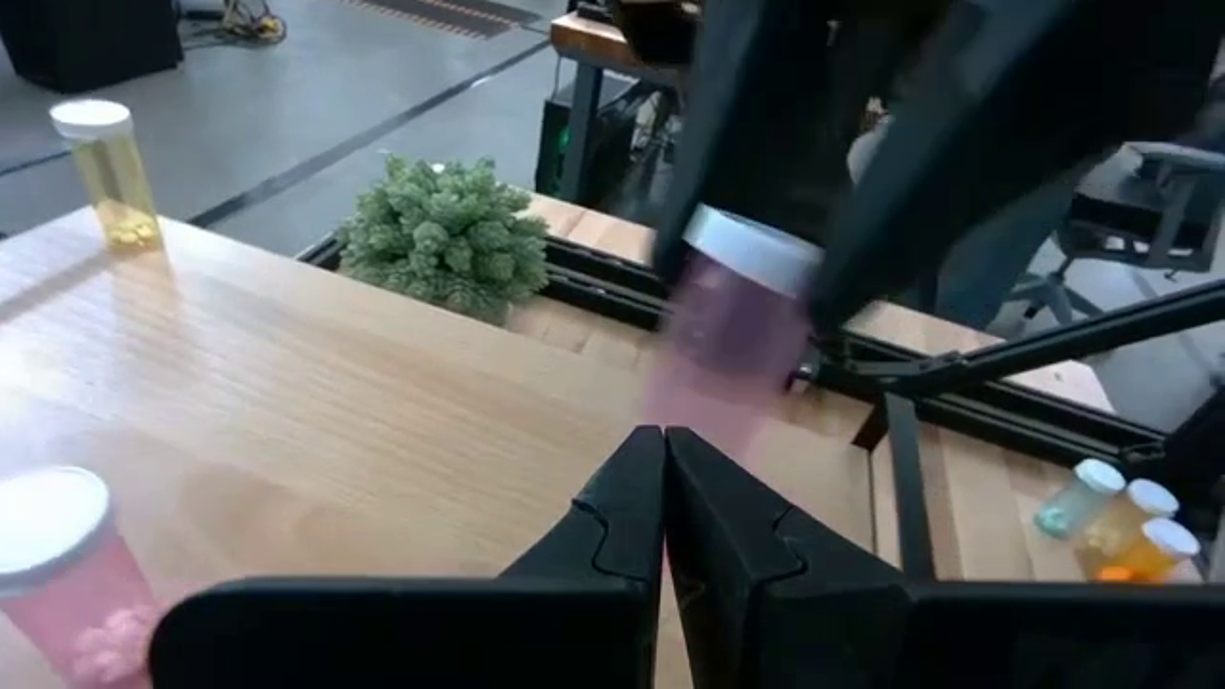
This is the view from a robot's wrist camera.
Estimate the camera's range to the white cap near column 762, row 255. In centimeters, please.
~11.0 cm
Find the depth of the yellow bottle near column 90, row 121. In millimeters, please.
~254 mm
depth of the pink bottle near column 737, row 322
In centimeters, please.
~11.5 cm
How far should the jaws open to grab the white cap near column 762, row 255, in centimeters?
~1.0 cm
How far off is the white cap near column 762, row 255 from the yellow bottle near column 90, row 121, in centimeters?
~29.3 cm
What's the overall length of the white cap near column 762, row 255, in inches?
~1.0 in
